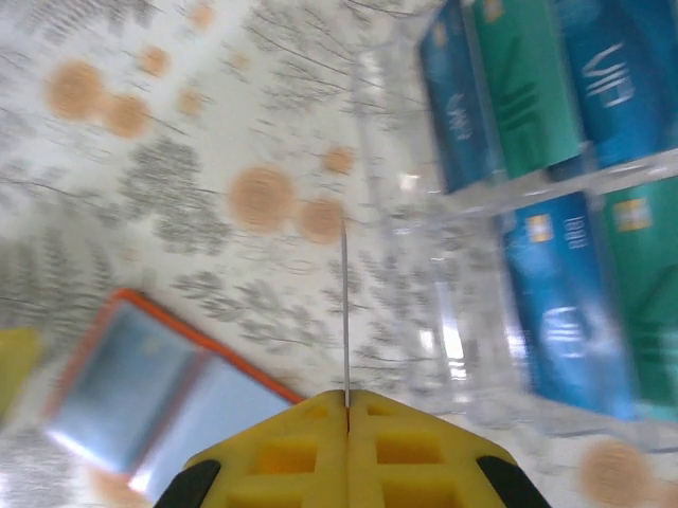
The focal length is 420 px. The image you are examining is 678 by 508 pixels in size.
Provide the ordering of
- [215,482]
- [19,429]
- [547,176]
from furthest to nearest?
[19,429], [547,176], [215,482]

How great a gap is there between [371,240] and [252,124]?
0.343 feet

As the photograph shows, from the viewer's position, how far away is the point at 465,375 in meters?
0.241

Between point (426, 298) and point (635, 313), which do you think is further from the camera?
point (426, 298)

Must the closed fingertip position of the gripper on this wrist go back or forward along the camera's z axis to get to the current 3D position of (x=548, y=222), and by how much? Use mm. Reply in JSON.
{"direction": "forward", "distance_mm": 73}

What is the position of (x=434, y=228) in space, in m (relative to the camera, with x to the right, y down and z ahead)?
(0.055, -0.015, 0.246)

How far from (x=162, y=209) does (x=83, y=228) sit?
2.20 inches

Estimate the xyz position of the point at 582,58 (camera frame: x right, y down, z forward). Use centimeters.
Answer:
(9.2, -7.5, 15.7)

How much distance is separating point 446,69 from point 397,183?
71 mm

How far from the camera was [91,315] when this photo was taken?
0.868 ft

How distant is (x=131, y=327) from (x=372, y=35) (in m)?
0.232

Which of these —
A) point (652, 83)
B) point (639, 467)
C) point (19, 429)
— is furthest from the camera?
point (19, 429)

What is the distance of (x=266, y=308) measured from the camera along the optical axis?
25.4 cm

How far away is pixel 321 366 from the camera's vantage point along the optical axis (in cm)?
24.9

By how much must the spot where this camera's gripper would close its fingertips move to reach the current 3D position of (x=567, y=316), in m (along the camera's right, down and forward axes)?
(0.089, -0.010, 0.072)

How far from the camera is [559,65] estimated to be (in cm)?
15.1

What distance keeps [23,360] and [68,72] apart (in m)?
0.196

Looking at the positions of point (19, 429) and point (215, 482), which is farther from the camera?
point (19, 429)

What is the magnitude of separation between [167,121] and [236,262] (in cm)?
10.3

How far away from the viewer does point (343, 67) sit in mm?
254

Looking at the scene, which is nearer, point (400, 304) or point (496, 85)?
point (496, 85)

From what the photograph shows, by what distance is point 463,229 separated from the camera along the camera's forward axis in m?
0.244

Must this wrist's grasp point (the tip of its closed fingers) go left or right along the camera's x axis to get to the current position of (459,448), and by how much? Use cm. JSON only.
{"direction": "right", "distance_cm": 1.7}

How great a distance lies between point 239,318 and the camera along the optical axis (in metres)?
0.255

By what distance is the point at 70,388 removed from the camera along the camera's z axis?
0.821 feet

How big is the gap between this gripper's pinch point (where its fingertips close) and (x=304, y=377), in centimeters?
16.3

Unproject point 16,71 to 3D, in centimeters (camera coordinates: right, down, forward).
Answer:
(-22.0, -12.3, 27.6)
